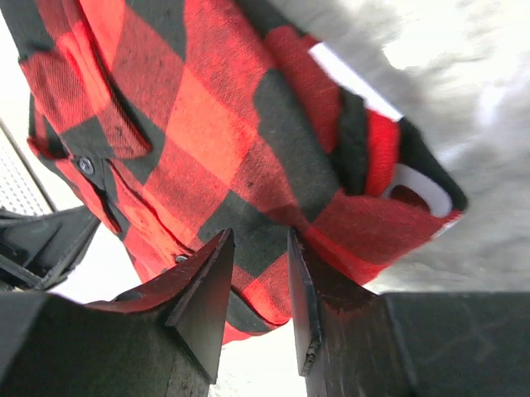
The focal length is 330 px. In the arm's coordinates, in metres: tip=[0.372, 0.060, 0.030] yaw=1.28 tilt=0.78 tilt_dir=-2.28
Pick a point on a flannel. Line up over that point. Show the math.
Flannel: at (207, 124)
Where the gripper would land: (260, 237)
Gap right in the picture ≈ -0.019 m
Gap up in the picture ≈ 0.052 m
Picture right, in the arm's axes = (cos(yaw), sin(yaw)) = (cos(1.28), sin(1.28)) = (0.287, 0.958)
Picture up, in the arm's axes = (-sin(yaw), cos(yaw)) = (-0.958, 0.287)
Move = gap right * picture right + gap up * picture up = -0.019 * (0.287, 0.958) + 0.052 * (-0.958, 0.287) = (-0.055, -0.003) m
New position = tip + move = (0.372, 0.060) + (-0.055, -0.003) = (0.317, 0.057) m
Length of the move = sqrt((-0.055)^2 + (-0.003)^2) = 0.055 m
Lined up to begin with (within 0.02 m)? 0.055 >= 0.02, so no
